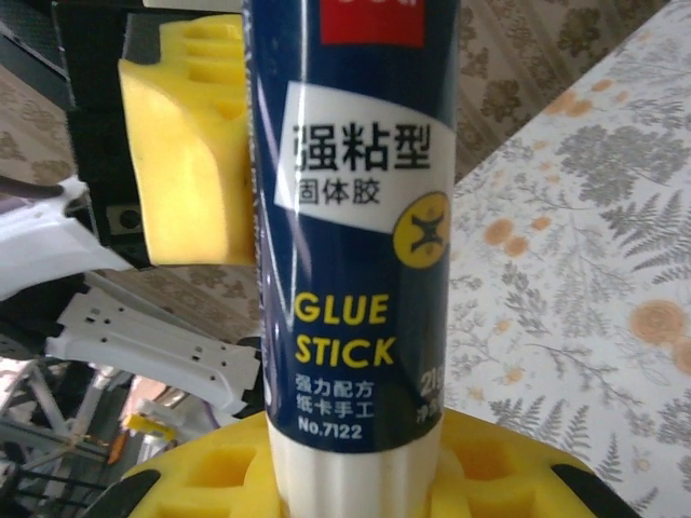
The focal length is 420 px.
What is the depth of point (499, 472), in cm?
6.8
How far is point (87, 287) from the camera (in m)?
0.409
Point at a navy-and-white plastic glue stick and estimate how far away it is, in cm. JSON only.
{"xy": [351, 76], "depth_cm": 4.3}
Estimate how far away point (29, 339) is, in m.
0.369
